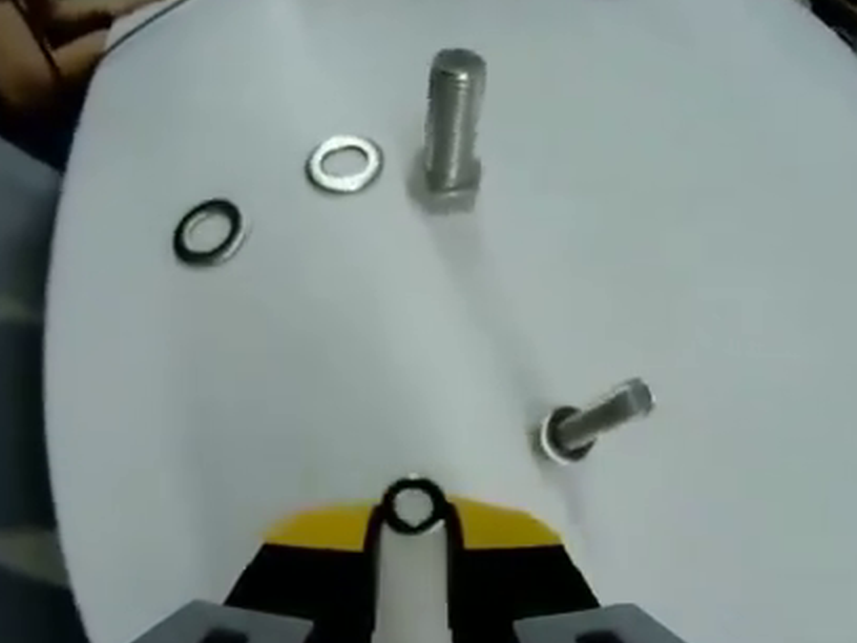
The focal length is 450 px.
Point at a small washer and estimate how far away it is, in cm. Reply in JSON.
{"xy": [335, 183], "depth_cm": 19.3}
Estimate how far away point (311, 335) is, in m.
0.164
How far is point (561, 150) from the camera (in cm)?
20.3
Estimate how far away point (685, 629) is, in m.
0.107
